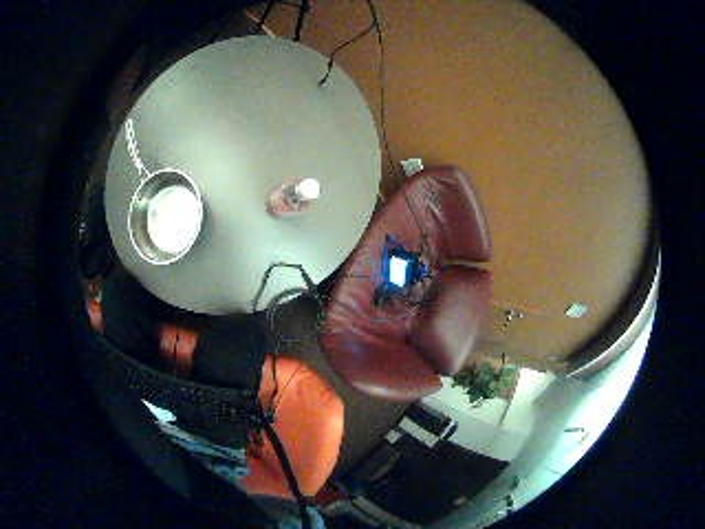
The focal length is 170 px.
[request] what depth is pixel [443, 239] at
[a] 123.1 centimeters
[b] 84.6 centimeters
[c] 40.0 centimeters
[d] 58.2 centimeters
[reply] [b] 84.6 centimeters
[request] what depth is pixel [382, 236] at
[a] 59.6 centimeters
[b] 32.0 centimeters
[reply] [a] 59.6 centimeters
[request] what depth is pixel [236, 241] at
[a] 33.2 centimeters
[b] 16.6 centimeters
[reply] [a] 33.2 centimeters
